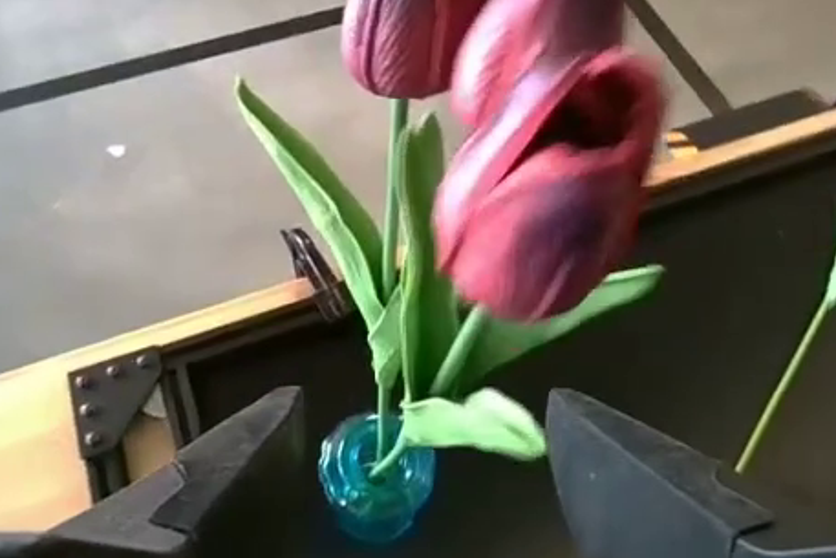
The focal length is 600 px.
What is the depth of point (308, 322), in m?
0.412
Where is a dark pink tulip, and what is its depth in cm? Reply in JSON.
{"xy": [540, 200], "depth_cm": 9.8}
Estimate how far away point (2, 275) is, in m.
1.427
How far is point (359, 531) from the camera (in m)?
0.353
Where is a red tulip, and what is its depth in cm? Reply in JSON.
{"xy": [405, 17], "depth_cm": 12.7}
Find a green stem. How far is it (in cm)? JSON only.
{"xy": [824, 308], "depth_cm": 43.5}
